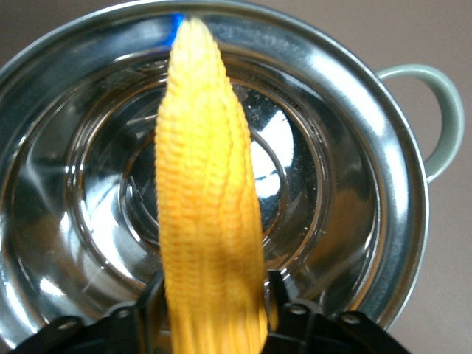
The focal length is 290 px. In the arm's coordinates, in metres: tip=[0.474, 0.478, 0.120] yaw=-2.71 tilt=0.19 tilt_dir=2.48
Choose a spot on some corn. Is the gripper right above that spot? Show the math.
Corn: pixel (208, 206)
Going straight down, the gripper lands at: (219, 282)
Error right in the image ≈ -0.004 m
Error up in the image ≈ 0.054 m
Image right, in the arm's axes = (cos(yaw), sin(yaw)) = (cos(-2.71), sin(-2.71)) = (-0.908, -0.418)
Image up, in the arm's axes = (-sin(yaw), cos(yaw)) = (0.418, -0.908)
Move = error right × image right + error up × image up = -0.004 × (-0.908, -0.418) + 0.054 × (0.418, -0.908) = (0.026, -0.047) m
Target = tip + move = (0.474, 0.478) + (0.026, -0.047) = (0.500, 0.431) m
Length of the move = √(0.026² + (-0.047)²) = 0.054 m
Lined up (within 0.02 m)? 0.054 ≥ 0.02, so no
